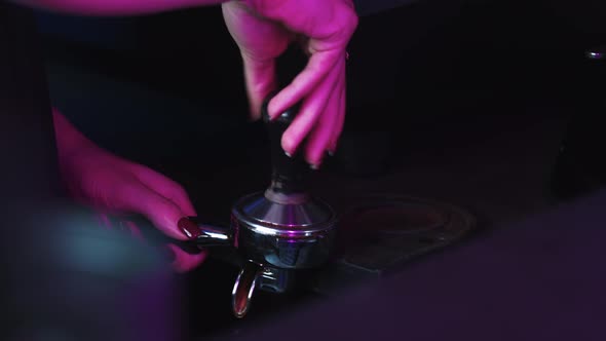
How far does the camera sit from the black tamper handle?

75.5 centimeters

